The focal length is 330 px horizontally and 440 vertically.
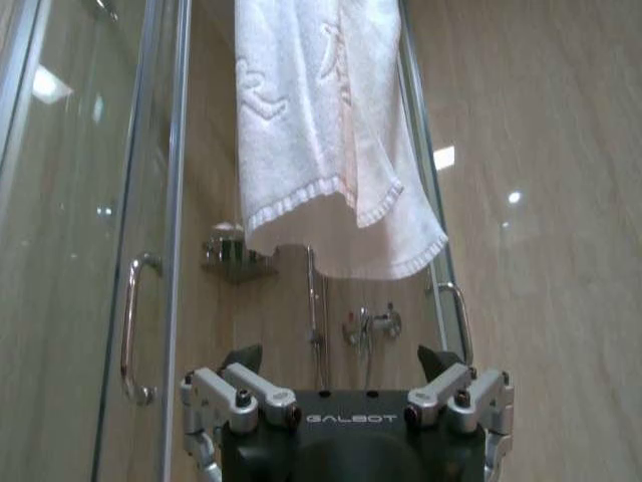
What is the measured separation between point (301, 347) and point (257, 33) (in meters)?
0.915

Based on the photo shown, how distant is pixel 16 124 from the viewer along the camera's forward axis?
68.5cm

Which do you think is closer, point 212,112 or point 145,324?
point 145,324

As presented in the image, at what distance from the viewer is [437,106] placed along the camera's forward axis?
126.2cm

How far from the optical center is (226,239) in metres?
1.285

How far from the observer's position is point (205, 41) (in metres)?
1.486

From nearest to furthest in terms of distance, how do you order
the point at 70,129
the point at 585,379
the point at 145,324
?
the point at 145,324, the point at 70,129, the point at 585,379

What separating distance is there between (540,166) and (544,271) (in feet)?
0.877

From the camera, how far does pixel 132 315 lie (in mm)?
432

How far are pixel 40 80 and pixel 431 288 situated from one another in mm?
935

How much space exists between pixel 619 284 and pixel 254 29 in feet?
3.538

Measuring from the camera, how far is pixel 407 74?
2.897 ft

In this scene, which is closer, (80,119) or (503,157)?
(80,119)

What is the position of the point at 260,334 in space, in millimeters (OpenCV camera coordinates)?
(-273, 273, 1319)

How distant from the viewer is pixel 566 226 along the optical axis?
1.004m

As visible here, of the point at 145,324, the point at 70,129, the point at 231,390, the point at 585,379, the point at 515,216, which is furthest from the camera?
the point at 515,216

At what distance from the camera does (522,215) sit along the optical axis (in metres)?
1.061

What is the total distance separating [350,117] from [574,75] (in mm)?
1058

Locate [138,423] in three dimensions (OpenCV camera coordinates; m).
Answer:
(-0.245, 0.173, 0.417)

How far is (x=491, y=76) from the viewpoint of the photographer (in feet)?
3.954

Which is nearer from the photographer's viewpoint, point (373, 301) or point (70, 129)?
point (70, 129)

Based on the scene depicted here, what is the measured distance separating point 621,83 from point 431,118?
1.867ft

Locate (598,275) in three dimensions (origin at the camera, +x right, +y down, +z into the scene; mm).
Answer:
(784, 67, 945)
